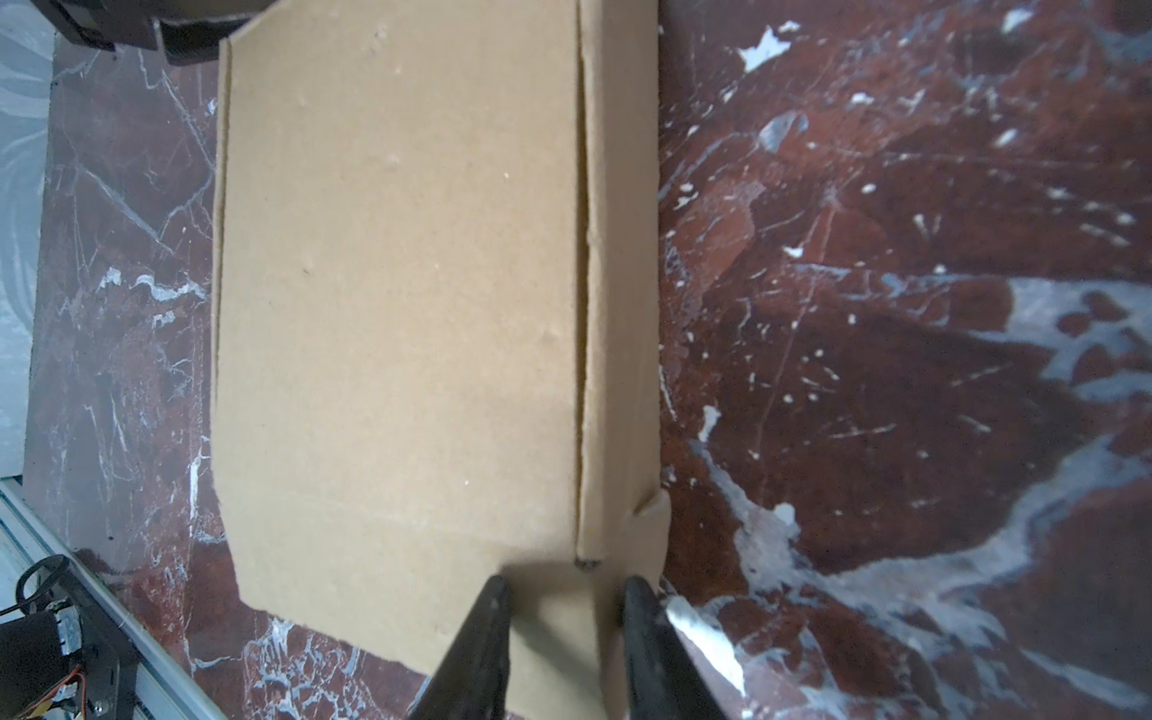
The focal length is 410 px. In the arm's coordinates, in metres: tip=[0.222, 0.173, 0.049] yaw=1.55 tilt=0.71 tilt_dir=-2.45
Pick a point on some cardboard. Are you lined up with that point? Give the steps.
Cardboard: pixel (438, 381)
Where the gripper would land if lowered vertically: (556, 595)
Error right in the picture ≈ -0.027 m
Error up in the picture ≈ 0.046 m
Picture right, in the arm's axes = (cos(yaw), sin(yaw)) = (cos(1.55), sin(1.55)) = (0.021, 1.000)
Picture up, in the arm's axes = (-sin(yaw), cos(yaw)) = (-1.000, 0.021)
Move = error right · picture right + error up · picture up = -0.027 · (0.021, 1.000) + 0.046 · (-1.000, 0.021) = (-0.047, -0.026) m
Goal = tip + move = (0.222, 0.173) + (-0.047, -0.026) = (0.175, 0.147) m
Length of the move = √((-0.047)² + (-0.026)²) = 0.054 m
Lined up (within 0.02 m)? 0.054 ≥ 0.02, so no
